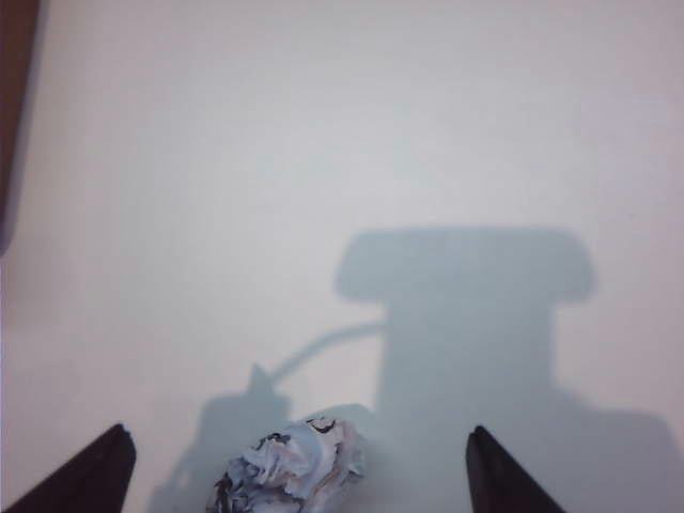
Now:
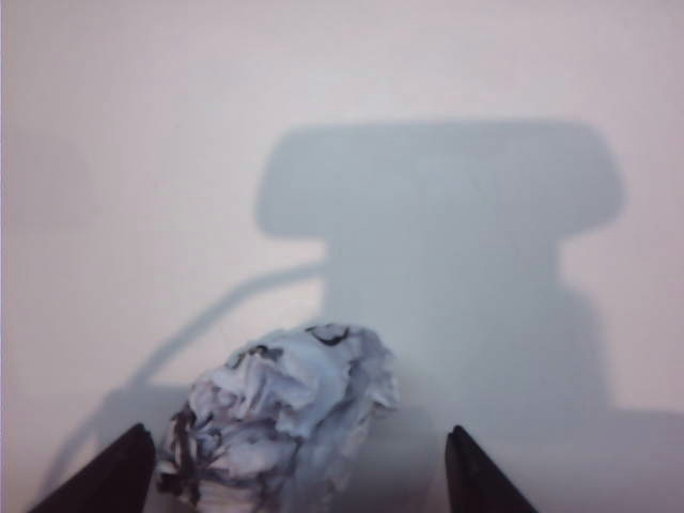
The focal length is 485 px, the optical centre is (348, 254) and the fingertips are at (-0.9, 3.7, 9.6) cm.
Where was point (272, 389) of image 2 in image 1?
[283, 463]
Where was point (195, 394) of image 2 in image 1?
[231, 468]
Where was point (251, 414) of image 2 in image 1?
[269, 481]
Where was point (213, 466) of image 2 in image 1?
out of view
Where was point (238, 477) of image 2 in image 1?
out of view
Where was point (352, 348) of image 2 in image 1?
[337, 434]
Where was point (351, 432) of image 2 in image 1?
[335, 494]
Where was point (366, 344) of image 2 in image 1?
[345, 431]
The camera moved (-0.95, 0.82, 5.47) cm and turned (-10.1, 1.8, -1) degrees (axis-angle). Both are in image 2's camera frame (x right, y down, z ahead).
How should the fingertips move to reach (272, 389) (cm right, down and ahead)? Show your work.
In image 1: (283, 463)
Lens distortion: small
Without the rotation = (283, 463) rotated by (10.1, -1.8, 1) degrees = (269, 367)
Shift in y = 367 - 389 = -22 px
Pixels from centre = 367 - 254 = 113 px
Depth = (focal length × move down - pixels from centre × move ahead) / shift = (485 × 0.82 - 113 × 5.47) / (-22) = (397.7 - 618.11) / (-22) = -220.41 / (-22) = 10.0 cm
Right of the camera = (x - centre x) × depth / focal length = (272 - 348) × 10.0 / 485 = -1.6 cm
Down from the camera = (y - centre y) × depth / focal length = (389 - 254) × 10.0 / 485 = 2.8 cm
From the fingertips = (right, down, depth) - fingertips = (-1.6, 2.8, 10.0) - (-0.9, 3.7, 9.6) = (-0.7, -0.9, 0.4) cm
Between the fingers? maybe
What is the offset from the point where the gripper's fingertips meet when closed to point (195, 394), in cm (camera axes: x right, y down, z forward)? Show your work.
In image 1: (231, 468)
Lens distortion: small
Without the rotation = (231, 468) rotated by (10.1, -1.8, 1) degrees = (219, 372)
Shift in x = 219 - 195 = 24 px
Pixels from centre = 219 - 348 = -129 px
Depth = (focal length × move right - pixels from centre × move ahead) / shift = (485 × (-0.95) - (-129) × 5.47) / 24 = (-460.75 - (-705.63)) / 24 = 244.88 / 24 = 10.2 cm
Right of the camera = (x - centre x) × depth / focal length = (195 - 348) × 10.2 / 485 = -3.2 cm
Down from the camera = (y - centre y) × depth / focal length = (394 - 254) × 10.2 / 485 = 2.9 cm
From the fingertips = (right, down, depth) - fingertips = (-3.2, 2.9, 10.2) - (-0.9, 3.7, 9.6) = (-2.3, -0.8, 0.6) cm
Between the fingers? maybe
